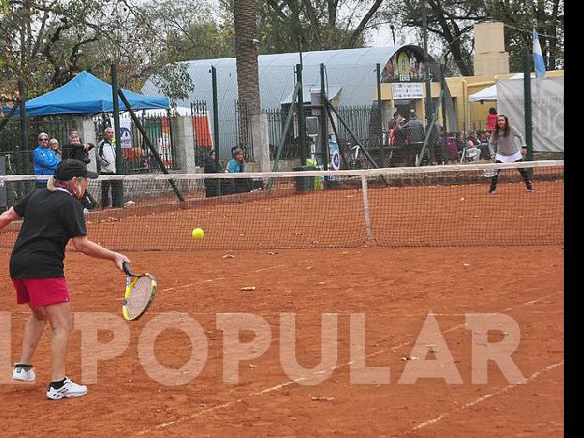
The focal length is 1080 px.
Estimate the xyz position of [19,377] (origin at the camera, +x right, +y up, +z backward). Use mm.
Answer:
(-1737, -1015, -6815)

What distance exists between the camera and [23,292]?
22.1ft

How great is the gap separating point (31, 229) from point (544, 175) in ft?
61.4

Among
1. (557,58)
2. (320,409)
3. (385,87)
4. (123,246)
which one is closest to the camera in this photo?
(320,409)

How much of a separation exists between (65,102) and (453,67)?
110ft

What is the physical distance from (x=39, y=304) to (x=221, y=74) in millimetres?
29069

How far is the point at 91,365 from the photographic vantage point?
742 cm

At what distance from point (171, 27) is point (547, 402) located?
37.5 m

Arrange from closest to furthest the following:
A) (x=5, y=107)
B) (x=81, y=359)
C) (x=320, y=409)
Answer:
(x=320, y=409), (x=81, y=359), (x=5, y=107)

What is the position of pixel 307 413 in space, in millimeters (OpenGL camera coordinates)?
(87, -1075, -6002)

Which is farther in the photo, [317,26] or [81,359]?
[317,26]

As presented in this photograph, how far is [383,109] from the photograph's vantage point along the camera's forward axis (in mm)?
32256

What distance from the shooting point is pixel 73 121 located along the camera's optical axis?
22.4 metres

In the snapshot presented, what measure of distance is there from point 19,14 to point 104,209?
21.8 feet

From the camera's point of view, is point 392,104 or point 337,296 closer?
point 337,296

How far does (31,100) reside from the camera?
23.5 m

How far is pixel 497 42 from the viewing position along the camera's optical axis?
131 ft

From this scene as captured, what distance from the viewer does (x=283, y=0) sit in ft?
168

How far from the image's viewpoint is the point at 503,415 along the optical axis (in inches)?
230

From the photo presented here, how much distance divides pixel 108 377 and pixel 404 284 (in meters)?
4.07

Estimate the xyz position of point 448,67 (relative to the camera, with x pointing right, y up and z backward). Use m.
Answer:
(7.52, 7.26, -52.42)

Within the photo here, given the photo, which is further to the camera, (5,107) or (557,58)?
(557,58)

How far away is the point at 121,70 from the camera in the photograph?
3086cm
